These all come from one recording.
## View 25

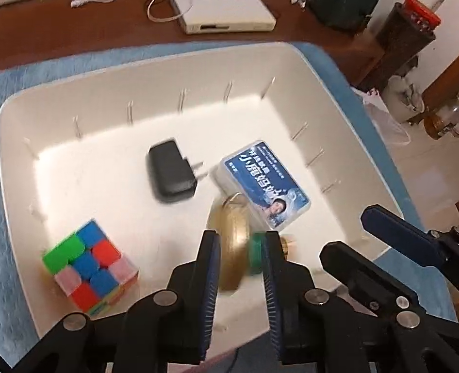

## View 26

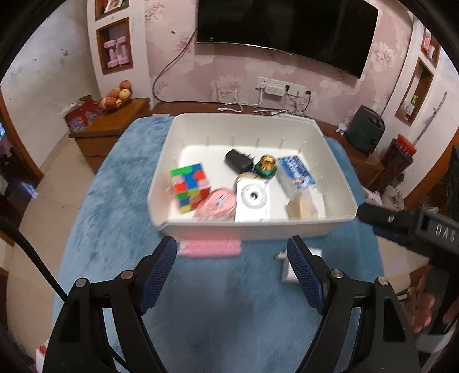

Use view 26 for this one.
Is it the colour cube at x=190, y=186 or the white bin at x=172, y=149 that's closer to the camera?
colour cube

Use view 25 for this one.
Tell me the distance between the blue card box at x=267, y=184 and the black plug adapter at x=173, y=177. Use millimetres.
87

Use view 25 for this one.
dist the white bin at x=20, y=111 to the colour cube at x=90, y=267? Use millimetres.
151

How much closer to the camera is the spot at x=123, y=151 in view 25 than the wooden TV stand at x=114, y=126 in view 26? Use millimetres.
483

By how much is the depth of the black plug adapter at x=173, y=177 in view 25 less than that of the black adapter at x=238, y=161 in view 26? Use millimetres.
90

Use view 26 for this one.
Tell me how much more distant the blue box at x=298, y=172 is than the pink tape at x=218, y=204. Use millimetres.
65

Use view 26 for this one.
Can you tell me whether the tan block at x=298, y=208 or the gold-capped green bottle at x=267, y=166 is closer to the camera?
tan block

